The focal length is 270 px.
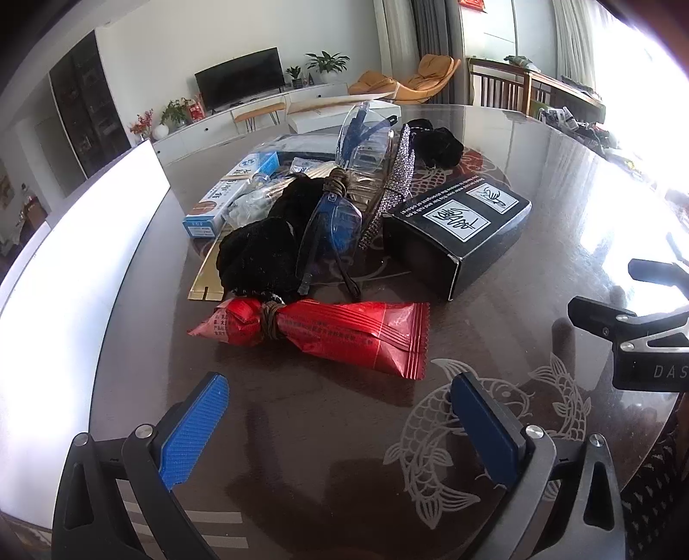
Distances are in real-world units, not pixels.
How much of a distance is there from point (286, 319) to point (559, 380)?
0.500 feet

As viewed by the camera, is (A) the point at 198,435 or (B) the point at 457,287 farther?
(B) the point at 457,287

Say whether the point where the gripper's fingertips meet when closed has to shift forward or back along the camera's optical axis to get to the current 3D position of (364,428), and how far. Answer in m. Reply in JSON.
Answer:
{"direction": "back", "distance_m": 0.019}

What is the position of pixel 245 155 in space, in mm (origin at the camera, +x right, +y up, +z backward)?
(-155, 237, -378)

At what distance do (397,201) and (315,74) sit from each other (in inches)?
119.52

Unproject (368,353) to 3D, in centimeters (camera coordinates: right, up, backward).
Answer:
(1.2, -2.3, -10.6)

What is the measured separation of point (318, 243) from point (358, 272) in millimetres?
42

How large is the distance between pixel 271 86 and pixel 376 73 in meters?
1.166

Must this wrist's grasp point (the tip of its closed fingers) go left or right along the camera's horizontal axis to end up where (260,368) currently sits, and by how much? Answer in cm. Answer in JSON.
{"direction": "left", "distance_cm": 4.3}

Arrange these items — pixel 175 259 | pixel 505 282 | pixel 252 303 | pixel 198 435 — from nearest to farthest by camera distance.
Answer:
pixel 198 435 → pixel 252 303 → pixel 505 282 → pixel 175 259

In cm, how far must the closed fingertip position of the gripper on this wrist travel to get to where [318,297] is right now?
4.9

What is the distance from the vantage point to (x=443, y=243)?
12.9 centimetres

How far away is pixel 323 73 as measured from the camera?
2040mm

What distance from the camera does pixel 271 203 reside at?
0.633 feet

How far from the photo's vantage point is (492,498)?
77mm

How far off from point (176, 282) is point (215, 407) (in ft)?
0.467

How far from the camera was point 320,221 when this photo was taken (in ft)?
0.445

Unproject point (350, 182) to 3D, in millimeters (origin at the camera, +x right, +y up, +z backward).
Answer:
(7, 64, -139)

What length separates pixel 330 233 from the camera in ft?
0.456

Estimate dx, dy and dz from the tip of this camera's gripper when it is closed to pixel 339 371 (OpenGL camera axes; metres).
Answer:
(0.001, -0.003, -0.001)

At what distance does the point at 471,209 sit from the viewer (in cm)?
14.6

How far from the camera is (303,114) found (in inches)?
16.96

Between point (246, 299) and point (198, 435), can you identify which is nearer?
point (198, 435)

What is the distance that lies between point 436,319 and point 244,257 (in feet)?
0.361

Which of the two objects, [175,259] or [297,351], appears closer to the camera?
[297,351]

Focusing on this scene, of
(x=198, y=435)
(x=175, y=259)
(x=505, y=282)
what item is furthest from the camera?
(x=175, y=259)

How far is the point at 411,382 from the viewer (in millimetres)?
122
